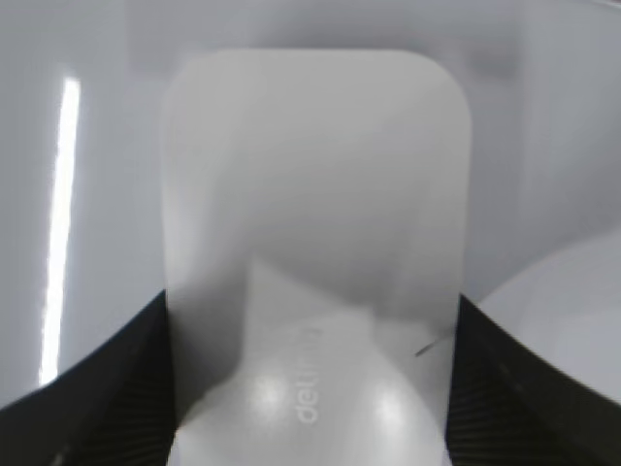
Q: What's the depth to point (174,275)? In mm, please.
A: 99 millimetres, roughly.
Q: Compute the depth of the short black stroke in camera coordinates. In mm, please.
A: Its depth is about 100 millimetres.
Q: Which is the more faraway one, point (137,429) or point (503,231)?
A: That would be point (503,231).
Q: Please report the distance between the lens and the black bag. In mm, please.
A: There isn't a black bag in this view.
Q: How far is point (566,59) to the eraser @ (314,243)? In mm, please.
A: Close to 73 millimetres.
